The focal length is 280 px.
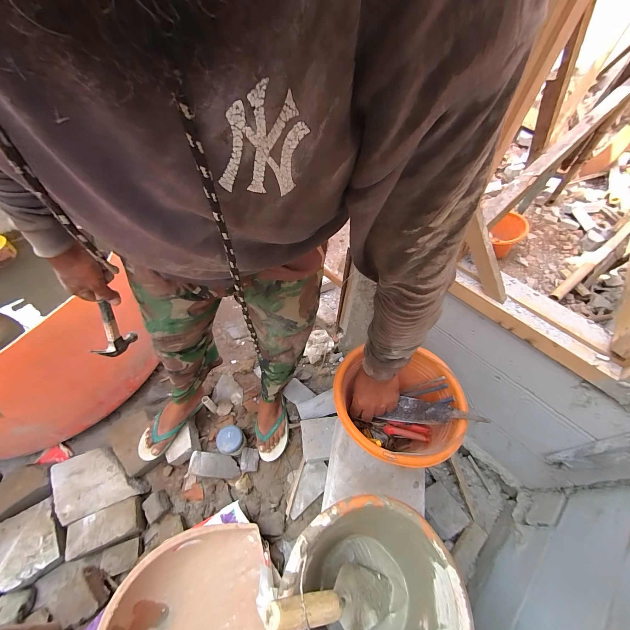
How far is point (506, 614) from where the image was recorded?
65.9 cm

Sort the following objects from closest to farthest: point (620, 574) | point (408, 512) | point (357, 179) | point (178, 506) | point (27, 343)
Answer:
point (357, 179) → point (408, 512) → point (620, 574) → point (27, 343) → point (178, 506)

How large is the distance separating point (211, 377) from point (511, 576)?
115.6 cm

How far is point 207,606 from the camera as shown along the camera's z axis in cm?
82.0

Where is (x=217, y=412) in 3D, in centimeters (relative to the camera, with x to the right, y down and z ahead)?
(-39.6, 39.4, 115.1)

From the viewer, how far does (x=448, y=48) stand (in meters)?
0.135

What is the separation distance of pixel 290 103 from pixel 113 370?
1.137 meters

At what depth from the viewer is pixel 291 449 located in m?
1.105

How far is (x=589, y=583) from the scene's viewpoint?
0.561 meters

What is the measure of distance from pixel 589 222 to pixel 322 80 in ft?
8.023

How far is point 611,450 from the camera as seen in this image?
589mm

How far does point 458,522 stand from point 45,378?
1.357 meters

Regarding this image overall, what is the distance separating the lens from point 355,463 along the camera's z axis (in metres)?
0.646

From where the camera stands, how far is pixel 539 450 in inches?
30.90

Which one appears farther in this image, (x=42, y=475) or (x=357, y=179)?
(x=42, y=475)

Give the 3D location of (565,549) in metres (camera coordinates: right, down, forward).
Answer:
(0.582, 0.544, 0.663)

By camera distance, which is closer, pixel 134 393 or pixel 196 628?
pixel 196 628

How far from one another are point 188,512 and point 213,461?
0.172 metres

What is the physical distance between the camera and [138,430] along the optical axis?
1082 mm

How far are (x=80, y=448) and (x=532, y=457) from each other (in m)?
1.570

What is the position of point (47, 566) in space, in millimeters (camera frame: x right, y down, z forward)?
(-825, 776, 878)

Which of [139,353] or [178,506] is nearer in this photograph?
[178,506]

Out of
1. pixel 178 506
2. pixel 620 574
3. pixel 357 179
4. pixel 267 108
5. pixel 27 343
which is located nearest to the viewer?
pixel 267 108
